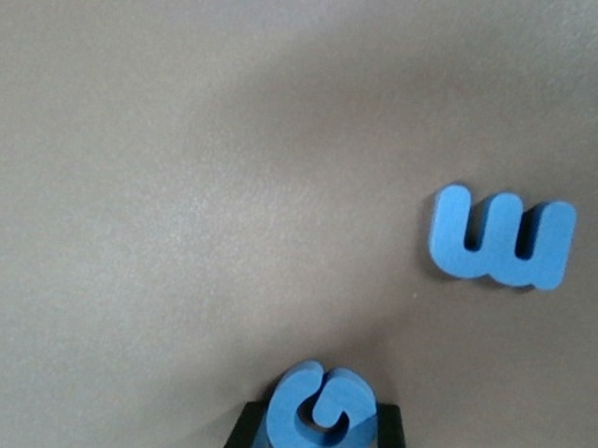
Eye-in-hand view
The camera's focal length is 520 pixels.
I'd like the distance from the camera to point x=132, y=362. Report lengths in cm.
About 16.2 centimetres

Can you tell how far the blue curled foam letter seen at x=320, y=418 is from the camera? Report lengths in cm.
About 14.6 centimetres

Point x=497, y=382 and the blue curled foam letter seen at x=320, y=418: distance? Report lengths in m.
About 0.053 metres

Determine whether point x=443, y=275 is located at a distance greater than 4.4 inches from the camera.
Yes

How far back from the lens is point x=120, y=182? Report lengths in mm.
About 156 millimetres

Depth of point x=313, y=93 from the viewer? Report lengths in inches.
About 5.7 inches

